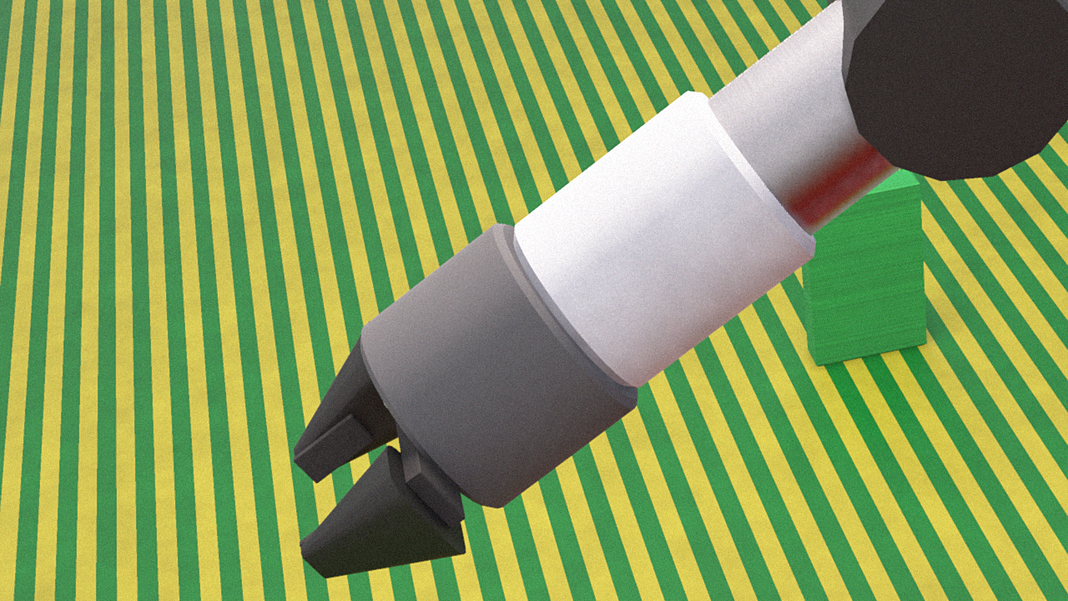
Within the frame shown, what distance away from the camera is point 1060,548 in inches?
80.24

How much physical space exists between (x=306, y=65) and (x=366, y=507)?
8.488 feet

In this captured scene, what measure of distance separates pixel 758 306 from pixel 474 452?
184.0cm

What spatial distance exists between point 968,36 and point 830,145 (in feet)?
0.166

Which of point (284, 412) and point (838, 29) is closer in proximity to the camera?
point (838, 29)

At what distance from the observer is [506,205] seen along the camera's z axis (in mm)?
2738

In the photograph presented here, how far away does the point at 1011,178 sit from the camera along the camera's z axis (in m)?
2.633

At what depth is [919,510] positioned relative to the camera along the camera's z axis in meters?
2.114

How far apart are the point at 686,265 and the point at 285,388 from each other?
1.847 meters

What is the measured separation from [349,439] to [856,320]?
1664 millimetres

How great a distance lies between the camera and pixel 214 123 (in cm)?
305.0

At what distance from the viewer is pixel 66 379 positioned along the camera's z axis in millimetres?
2522

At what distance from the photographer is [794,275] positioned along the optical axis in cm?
250.8

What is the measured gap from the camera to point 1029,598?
1984 millimetres

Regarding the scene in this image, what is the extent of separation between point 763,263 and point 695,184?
32 millimetres

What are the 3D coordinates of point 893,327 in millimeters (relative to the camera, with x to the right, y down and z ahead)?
(385, 29, 2331)

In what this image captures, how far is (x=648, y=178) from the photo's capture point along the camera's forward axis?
63.3 cm

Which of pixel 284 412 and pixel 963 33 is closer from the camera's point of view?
pixel 963 33

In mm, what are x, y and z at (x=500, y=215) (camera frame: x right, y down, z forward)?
(-42, -106, 2718)

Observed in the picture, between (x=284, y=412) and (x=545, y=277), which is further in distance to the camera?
(x=284, y=412)

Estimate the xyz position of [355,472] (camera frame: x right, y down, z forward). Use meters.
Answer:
(-0.188, 0.181, 2.291)
